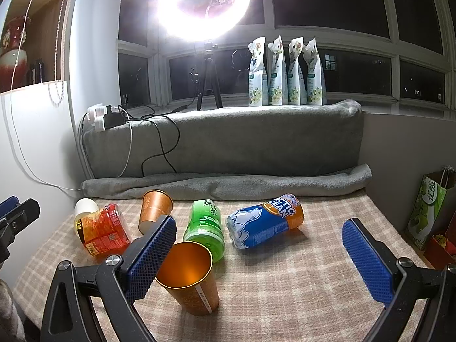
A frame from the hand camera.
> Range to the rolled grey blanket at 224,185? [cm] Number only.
46.6
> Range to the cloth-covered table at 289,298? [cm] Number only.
22.1
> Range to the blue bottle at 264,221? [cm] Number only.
31.1
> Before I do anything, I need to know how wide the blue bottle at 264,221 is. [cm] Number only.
6.0
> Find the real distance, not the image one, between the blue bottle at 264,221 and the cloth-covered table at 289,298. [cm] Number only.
12.9
